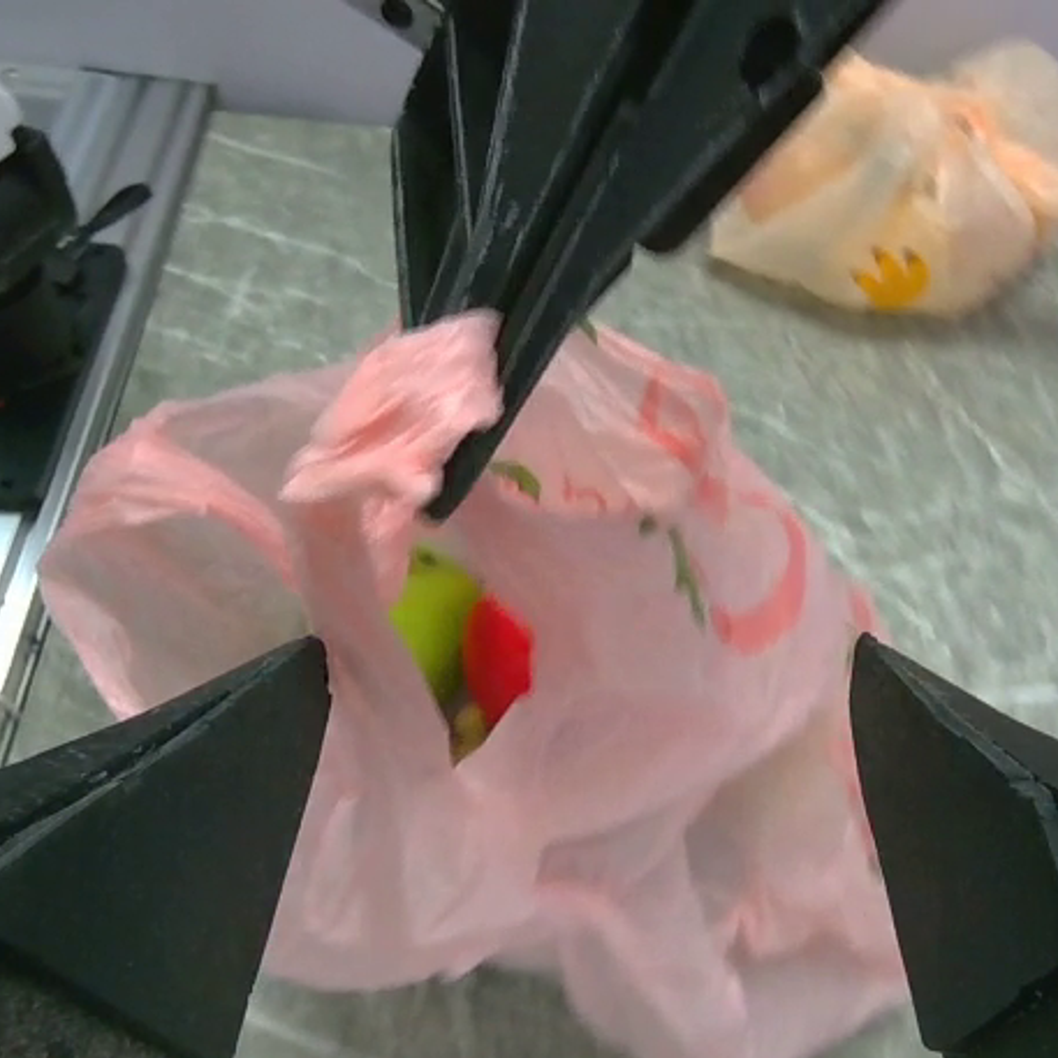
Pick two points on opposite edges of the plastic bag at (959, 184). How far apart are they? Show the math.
True size: about 16.3 cm
Edge pixels: (951, 70), (968, 308)
Size in pixels = sqrt((968 - 951)^2 + (308 - 70)^2) = 239 px
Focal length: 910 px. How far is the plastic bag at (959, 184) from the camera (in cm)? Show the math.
Distance = focal length * true size / size in pixels = 910 * 16.3 / 239 = 62.1 cm
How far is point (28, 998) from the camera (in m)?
0.076
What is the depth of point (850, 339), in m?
0.645
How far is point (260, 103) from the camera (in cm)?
69.8
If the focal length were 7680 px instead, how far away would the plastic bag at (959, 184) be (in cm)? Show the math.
Distance = focal length * true size / size in pixels = 7680 * 16.3 / 239 = 523.8 cm
